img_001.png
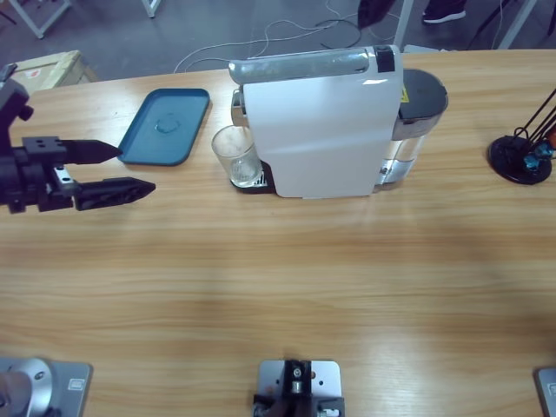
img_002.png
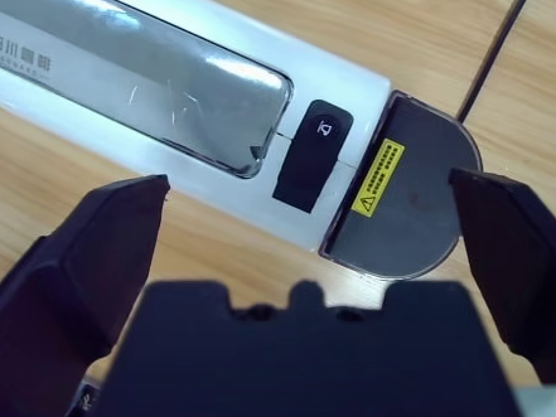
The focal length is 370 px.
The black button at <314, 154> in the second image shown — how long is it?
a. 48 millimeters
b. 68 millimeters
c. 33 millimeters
a
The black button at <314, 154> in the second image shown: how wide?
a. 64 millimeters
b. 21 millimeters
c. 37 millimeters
b
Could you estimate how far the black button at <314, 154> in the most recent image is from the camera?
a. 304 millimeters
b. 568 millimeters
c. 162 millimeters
c
